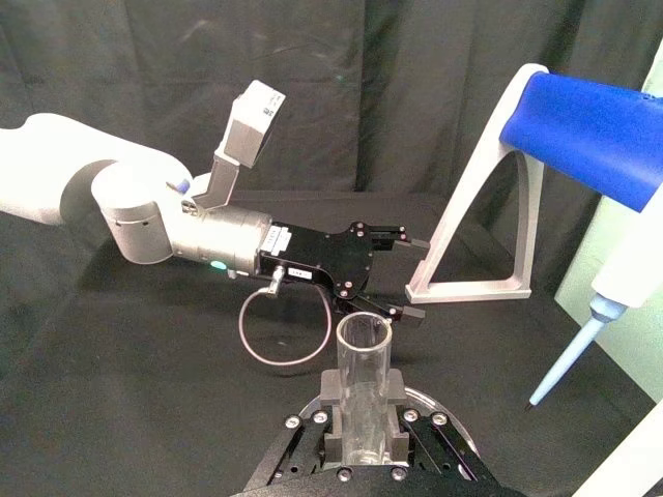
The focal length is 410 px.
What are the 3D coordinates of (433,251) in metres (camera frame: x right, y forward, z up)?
(0.122, 0.486, -0.002)

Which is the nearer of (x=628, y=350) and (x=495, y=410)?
(x=495, y=410)

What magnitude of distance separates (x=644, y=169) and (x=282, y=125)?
597 millimetres

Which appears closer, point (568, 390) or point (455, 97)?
point (568, 390)

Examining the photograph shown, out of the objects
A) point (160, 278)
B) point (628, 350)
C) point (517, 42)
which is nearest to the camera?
point (160, 278)

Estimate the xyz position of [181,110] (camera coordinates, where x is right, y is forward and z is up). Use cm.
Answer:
(-26.8, 73.1, 25.0)

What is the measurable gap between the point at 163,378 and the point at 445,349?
29.5 cm

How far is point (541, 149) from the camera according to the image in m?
0.363

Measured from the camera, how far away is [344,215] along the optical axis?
729mm

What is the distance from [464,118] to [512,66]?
0.381 ft

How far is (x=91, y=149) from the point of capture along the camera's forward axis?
37.9 centimetres

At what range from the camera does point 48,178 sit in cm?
35.6

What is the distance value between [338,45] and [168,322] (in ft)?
1.723

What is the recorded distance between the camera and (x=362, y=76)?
0.721 metres

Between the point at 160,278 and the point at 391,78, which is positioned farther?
the point at 391,78

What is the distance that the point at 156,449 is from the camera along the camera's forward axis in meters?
0.320

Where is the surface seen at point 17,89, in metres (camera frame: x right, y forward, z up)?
(-0.542, 0.698, 0.276)

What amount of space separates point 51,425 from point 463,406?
0.360m

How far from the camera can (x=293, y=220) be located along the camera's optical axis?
70.7cm

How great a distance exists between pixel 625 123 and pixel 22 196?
490 millimetres

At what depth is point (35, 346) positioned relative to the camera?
403mm

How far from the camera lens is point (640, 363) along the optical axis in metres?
0.741

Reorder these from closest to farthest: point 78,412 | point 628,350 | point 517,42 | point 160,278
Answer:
point 78,412, point 160,278, point 517,42, point 628,350
